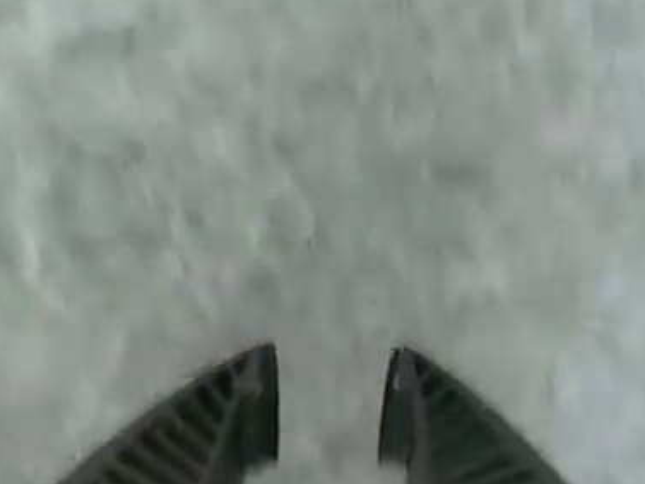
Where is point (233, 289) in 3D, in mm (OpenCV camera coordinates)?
(-17, 9, 151)

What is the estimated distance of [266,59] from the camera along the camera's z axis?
163 mm

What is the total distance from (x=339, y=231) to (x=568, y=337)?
0.051m

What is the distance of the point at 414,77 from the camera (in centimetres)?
16.6

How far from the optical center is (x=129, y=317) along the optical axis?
147 millimetres

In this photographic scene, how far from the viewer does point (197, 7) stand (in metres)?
0.163

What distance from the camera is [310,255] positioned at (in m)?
0.155

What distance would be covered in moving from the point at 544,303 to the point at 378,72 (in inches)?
2.33

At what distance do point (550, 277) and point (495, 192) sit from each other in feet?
0.068

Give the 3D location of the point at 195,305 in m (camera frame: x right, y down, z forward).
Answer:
(-0.024, 0.012, 0.150)

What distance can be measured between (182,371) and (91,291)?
0.023 metres

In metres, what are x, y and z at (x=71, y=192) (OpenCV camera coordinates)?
(-0.049, -0.010, 0.151)

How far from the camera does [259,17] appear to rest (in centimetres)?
16.4

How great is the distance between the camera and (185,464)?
0.097m

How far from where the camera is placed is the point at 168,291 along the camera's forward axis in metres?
0.149

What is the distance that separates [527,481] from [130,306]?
0.269 feet

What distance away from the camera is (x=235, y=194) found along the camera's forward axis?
0.510 ft
